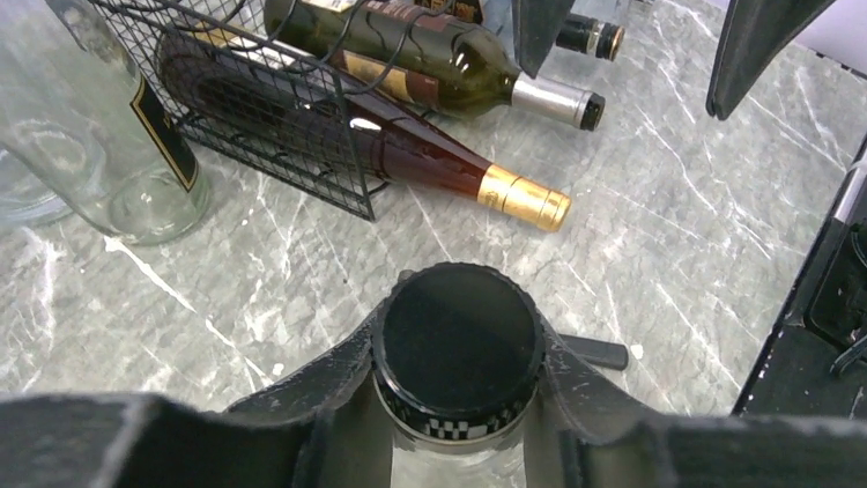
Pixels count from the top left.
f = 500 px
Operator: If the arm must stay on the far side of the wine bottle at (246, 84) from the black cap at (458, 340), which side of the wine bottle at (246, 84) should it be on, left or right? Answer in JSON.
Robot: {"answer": "left"}
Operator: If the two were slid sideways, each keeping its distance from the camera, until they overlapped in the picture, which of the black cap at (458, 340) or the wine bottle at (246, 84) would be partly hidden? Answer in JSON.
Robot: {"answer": "the wine bottle"}
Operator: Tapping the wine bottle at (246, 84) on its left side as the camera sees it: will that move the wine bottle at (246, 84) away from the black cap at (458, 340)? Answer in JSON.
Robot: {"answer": "no"}
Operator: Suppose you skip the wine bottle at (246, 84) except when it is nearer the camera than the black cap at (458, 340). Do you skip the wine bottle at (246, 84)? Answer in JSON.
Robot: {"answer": "yes"}
